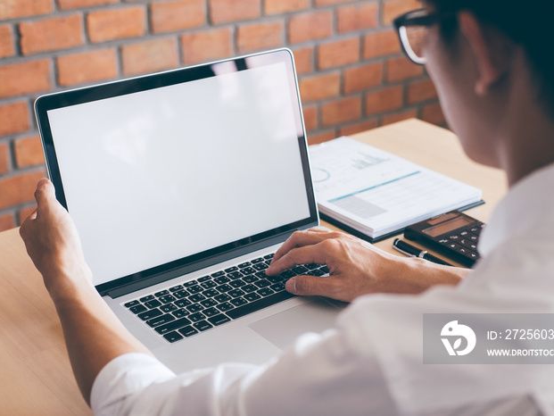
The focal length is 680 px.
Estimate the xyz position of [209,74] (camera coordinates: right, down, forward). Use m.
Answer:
(-0.10, -0.20, 1.01)

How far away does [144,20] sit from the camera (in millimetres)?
1746

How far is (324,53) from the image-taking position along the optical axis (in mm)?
2091

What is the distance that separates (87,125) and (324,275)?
15.3 inches

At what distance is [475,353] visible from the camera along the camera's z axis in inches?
19.4

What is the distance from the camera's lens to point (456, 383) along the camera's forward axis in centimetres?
48

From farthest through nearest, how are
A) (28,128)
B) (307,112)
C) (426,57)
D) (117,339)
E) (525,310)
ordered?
(307,112) → (28,128) → (117,339) → (426,57) → (525,310)

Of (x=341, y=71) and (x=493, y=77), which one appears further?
(x=341, y=71)

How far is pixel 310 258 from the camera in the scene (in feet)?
3.11

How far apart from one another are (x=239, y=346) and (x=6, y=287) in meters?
0.39

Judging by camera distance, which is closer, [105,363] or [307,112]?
[105,363]

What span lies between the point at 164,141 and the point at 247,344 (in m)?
0.33

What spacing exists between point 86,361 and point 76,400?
95 millimetres

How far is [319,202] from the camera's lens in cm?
118

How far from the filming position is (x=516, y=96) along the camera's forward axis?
1.70ft

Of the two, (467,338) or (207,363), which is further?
(207,363)

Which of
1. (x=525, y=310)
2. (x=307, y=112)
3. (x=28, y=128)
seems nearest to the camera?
(x=525, y=310)

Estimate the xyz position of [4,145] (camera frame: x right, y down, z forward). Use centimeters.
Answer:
(-67, -15, 167)

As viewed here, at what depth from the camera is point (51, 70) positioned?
167 cm

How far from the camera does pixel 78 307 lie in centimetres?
74

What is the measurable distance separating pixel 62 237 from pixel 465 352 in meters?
0.53

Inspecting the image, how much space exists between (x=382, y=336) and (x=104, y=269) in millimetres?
544

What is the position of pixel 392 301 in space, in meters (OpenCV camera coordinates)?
(0.08, 0.07, 0.50)
